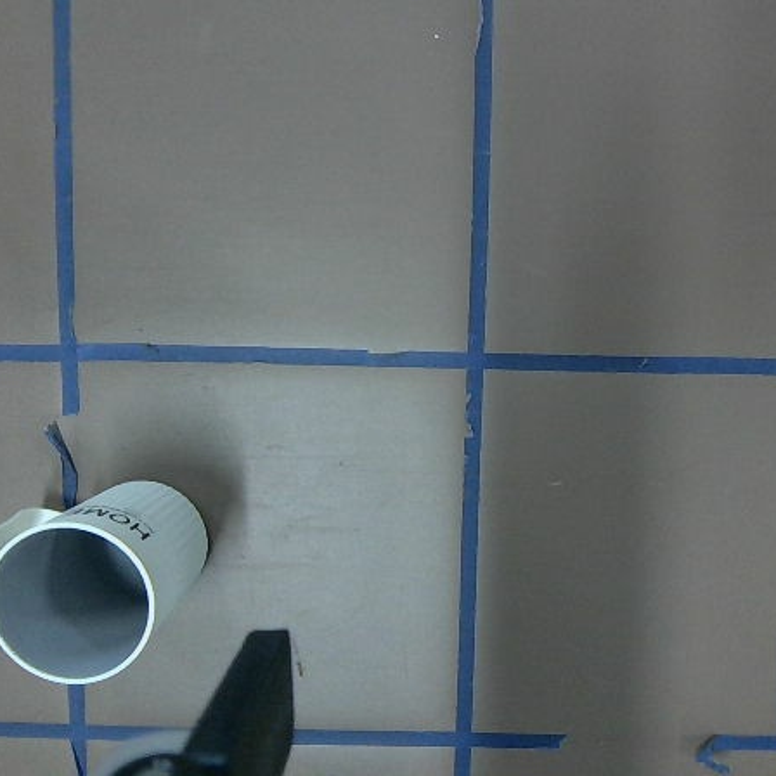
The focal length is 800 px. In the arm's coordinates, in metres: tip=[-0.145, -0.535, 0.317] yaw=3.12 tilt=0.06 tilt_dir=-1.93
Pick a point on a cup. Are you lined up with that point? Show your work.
Cup: at (80, 581)
Where the gripper would land: (483, 428)
Error right in the image: about -0.236 m
Error up in the image: about -0.082 m
Image right, in the arm's axes = (cos(yaw), sin(yaw)) = (cos(3.12), sin(3.12)) = (-1.000, 0.022)
Image up, in the arm's axes = (-sin(yaw), cos(yaw)) = (-0.022, -1.000)
Move = error right * image right + error up * image up = -0.236 * (-1.000, 0.022) + (-0.082) * (-0.022, -1.000) = (0.238, 0.077) m
Target = tip + move = (-0.145, -0.535) + (0.238, 0.077) = (0.093, -0.458) m
Length of the move = sqrt(0.238^2 + 0.077^2) = 0.250 m
Lined up (within 0.02 m)? 0.250 >= 0.02, so no
